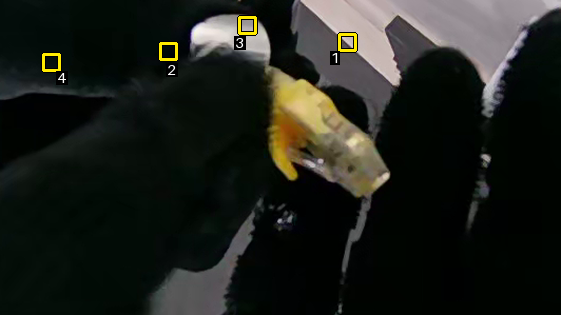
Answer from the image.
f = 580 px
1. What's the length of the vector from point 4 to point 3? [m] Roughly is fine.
0.04 meters
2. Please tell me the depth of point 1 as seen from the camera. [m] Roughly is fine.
0.64 meters
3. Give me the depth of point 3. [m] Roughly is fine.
0.12 meters
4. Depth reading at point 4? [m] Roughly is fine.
0.10 meters
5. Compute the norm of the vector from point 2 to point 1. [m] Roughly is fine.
0.55 meters
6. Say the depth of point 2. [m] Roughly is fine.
0.11 meters
